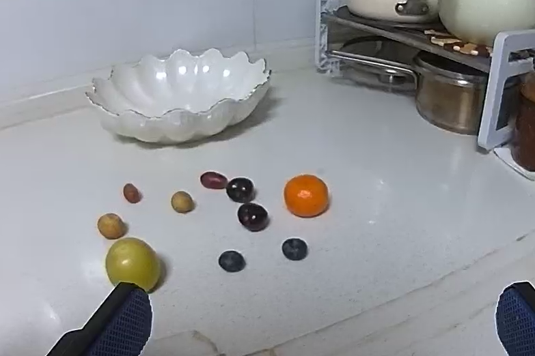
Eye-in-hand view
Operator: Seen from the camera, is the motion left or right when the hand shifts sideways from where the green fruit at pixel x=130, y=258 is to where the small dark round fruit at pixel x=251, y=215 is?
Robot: right
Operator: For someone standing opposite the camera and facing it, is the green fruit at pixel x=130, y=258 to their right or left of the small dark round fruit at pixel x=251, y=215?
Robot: right
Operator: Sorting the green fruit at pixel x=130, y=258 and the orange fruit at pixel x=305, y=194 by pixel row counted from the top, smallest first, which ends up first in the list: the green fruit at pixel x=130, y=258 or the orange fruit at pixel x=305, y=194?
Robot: the orange fruit
